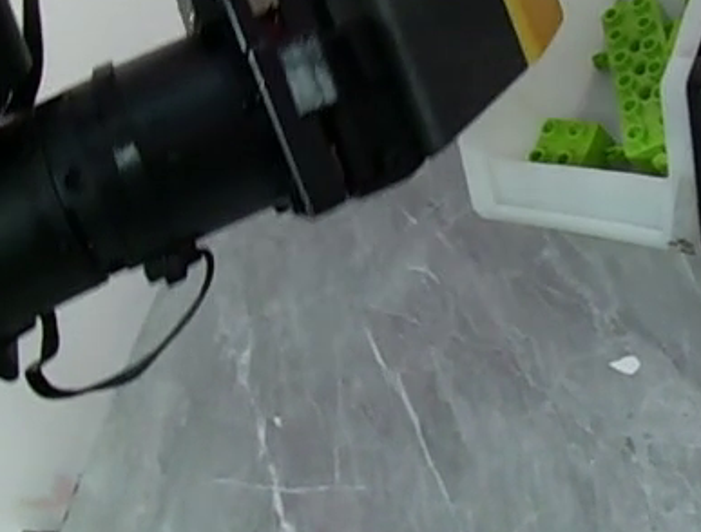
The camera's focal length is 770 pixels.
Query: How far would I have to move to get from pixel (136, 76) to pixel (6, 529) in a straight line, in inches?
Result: 24.7in
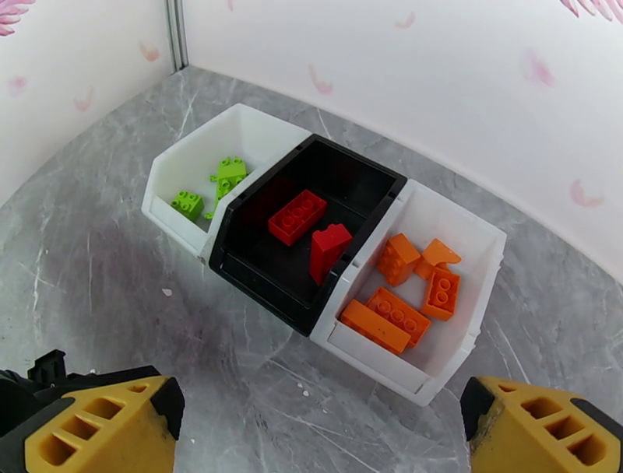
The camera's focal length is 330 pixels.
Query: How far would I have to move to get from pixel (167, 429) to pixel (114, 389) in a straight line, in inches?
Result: 0.8in
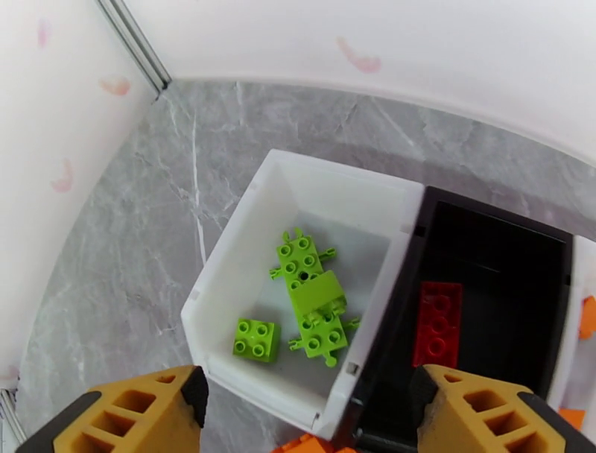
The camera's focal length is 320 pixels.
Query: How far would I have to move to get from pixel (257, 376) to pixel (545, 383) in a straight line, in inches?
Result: 7.6in
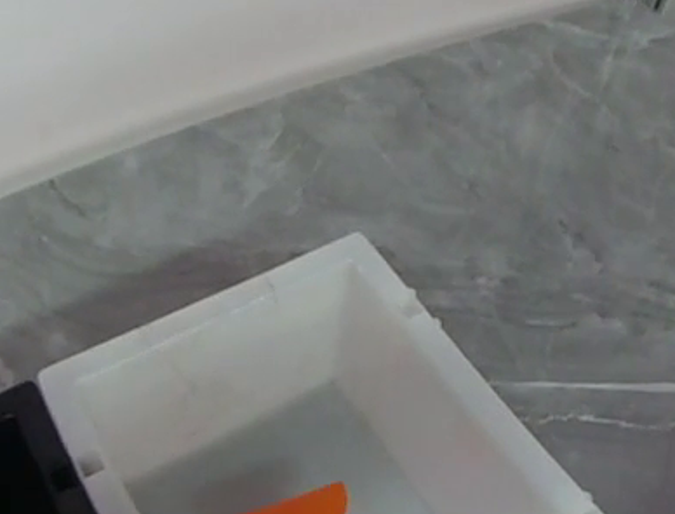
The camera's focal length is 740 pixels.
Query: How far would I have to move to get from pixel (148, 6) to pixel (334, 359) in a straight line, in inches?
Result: 8.3in
